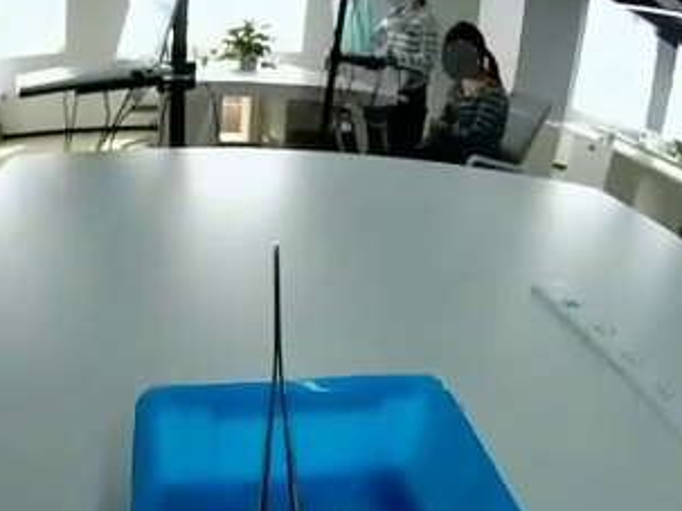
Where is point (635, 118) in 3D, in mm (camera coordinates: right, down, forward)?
(3367, -1638, 4509)

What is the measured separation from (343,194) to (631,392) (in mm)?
391

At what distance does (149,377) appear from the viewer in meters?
0.234

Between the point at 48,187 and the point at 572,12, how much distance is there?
4.617 m

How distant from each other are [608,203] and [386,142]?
1649 mm

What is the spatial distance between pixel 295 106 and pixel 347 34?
103.0cm

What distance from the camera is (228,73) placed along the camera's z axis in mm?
2526

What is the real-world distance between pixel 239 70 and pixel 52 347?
2.796 m

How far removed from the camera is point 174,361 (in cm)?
25.1

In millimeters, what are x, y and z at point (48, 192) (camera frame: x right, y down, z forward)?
(-332, -82, 472)

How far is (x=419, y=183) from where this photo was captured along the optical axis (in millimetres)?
692

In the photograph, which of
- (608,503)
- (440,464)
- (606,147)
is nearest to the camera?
(440,464)

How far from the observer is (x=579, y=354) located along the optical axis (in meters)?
0.328

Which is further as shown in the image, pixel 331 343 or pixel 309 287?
pixel 309 287

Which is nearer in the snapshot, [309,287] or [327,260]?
[309,287]

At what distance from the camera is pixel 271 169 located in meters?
0.637

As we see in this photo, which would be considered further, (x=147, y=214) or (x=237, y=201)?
(x=237, y=201)

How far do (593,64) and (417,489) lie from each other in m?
5.227

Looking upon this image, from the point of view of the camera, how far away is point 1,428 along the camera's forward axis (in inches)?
6.93

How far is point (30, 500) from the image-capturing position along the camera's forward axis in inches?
5.79

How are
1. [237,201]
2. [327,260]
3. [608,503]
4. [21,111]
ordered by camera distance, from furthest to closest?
[21,111]
[237,201]
[327,260]
[608,503]

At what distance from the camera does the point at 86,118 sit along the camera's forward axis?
371.0cm

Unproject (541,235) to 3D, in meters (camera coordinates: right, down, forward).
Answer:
(0.257, -0.031, 0.572)
